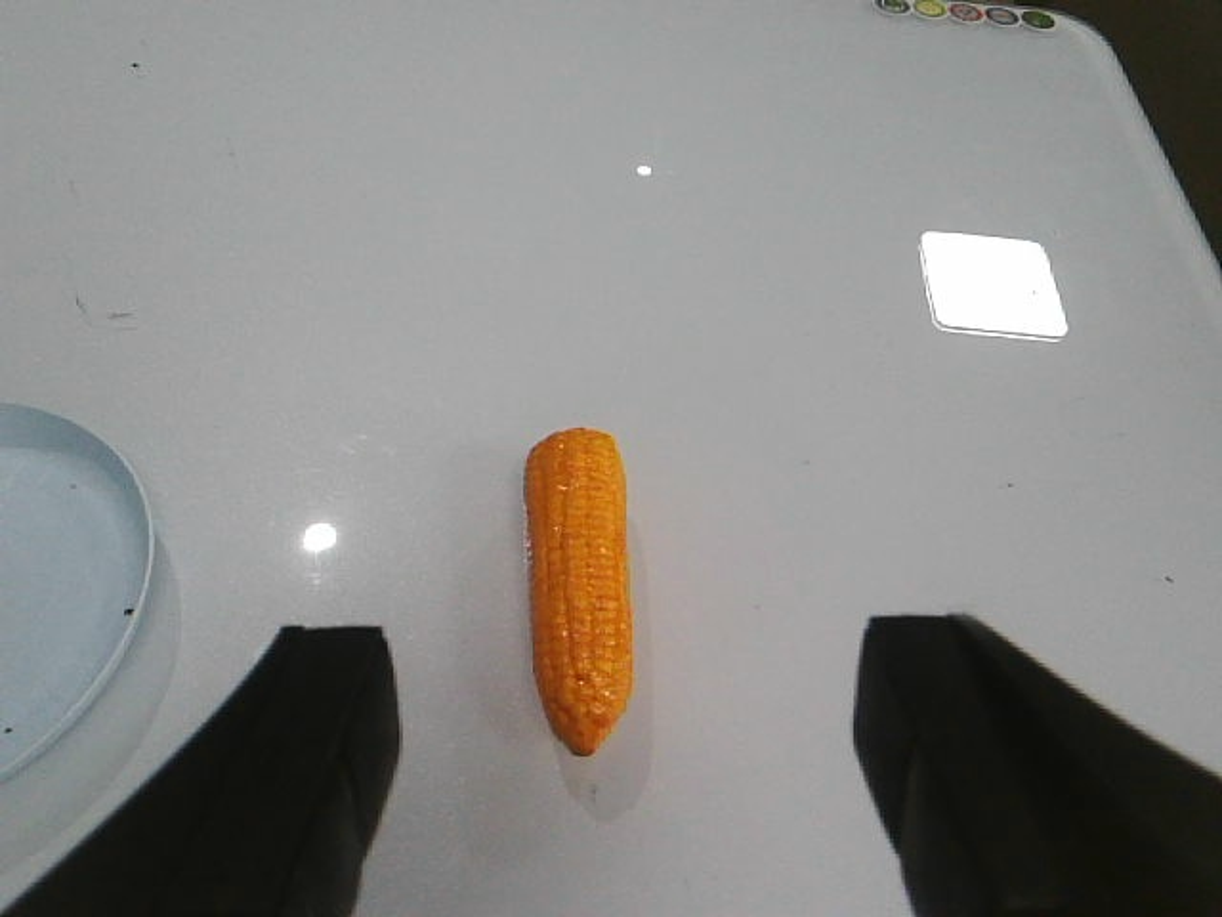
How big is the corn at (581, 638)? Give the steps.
True span ≈ 13.1 cm
Edge pixels: (572, 430), (587, 753)
Span in pixels = √((587 - 572)² + (753 - 430)²) = 323 px
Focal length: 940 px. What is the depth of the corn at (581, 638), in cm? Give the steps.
Distance from the camera = focal length · true span / span in pixels = 940 · 13.1 / 323 = 38.1 cm
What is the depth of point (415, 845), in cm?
33.9
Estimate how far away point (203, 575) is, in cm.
39.5
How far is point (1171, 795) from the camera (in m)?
0.077
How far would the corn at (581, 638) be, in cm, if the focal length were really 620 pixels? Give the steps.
Distance from the camera = focal length · true span / span in pixels = 620 · 13.1 / 323 = 25.1 cm
